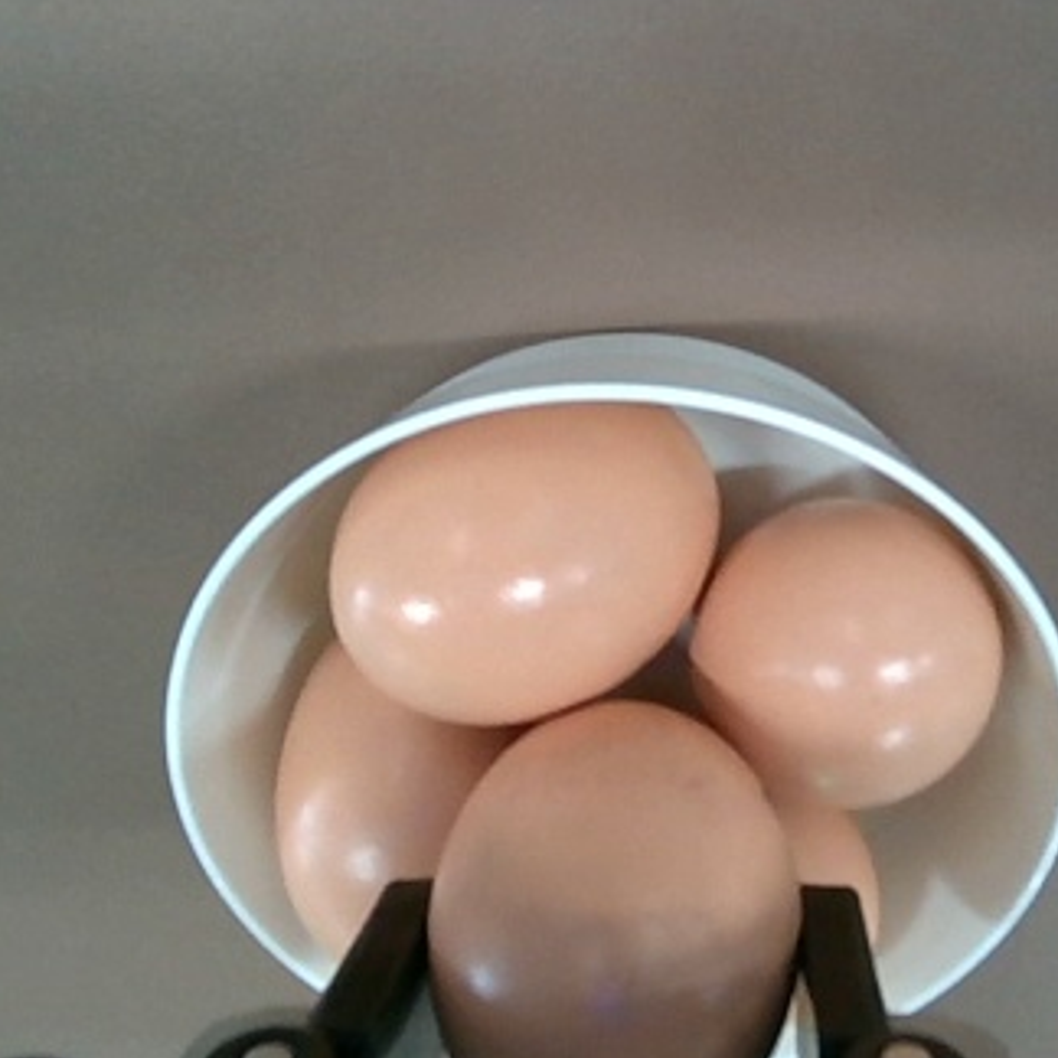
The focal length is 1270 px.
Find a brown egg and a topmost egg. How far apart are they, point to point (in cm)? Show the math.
Brown egg: at (612, 929), depth ≈ 13.3 cm
Topmost egg: at (524, 553), depth ≈ 14.8 cm
Difference across the image ≈ 4.0 cm
Depth difference = 14.8 − 13.3 = 1.5 cm
Total distance = √(difference across the image² + depth difference²) = √(4.0² + 1.5²) = 4.3 cm
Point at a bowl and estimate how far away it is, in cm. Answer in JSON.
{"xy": [968, 850], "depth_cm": 18.4}
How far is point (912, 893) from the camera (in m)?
0.189
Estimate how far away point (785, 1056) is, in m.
0.157
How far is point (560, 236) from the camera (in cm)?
17.7
